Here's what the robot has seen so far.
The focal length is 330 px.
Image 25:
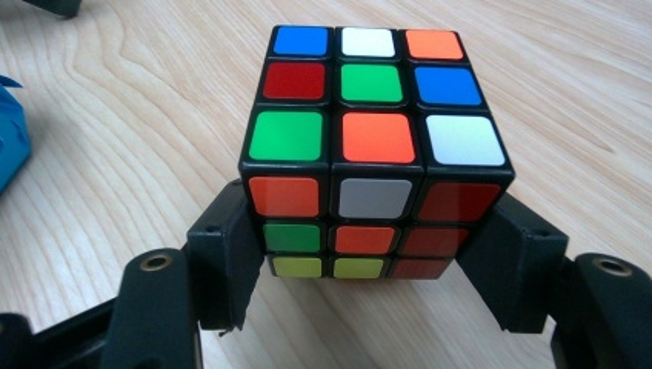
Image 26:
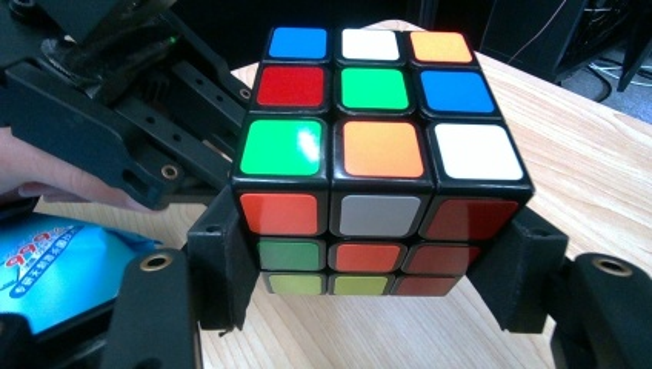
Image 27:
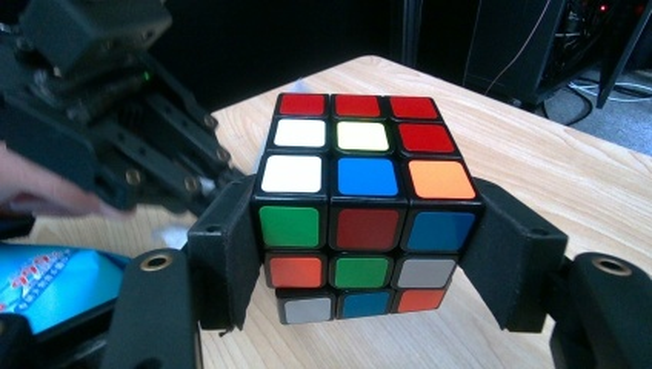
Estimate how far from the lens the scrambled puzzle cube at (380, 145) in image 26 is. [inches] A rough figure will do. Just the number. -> 2
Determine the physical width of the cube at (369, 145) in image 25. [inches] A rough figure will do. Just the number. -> 2
